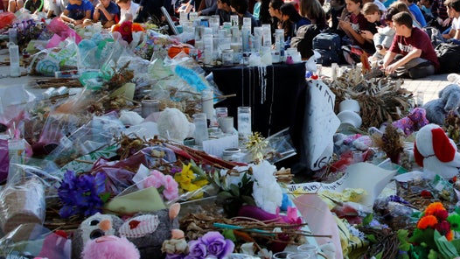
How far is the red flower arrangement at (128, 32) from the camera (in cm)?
752.3
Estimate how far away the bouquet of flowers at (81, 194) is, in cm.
344.5
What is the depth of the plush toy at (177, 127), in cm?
460.9
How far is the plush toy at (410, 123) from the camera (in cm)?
706.2
